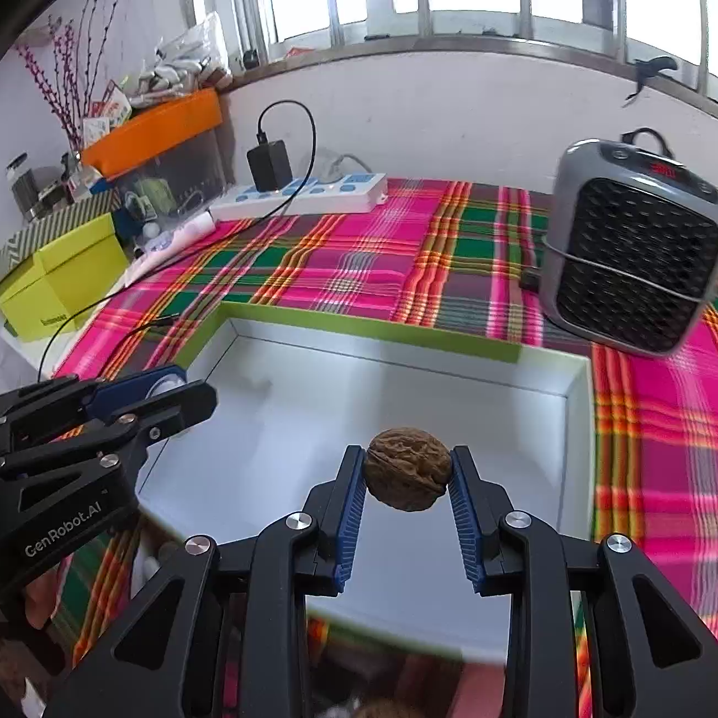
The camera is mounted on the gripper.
Ignore everything else; how wide is the brown walnut? Tell me briefly. Roughly 28 mm.
From the brown walnut at x=407, y=476, how far is the grey fan heater at x=633, y=249? Tell me briefly. About 166 mm.
Compute the depth of the grey fan heater in camera coordinates. Tell me briefly. It's 147 mm away.
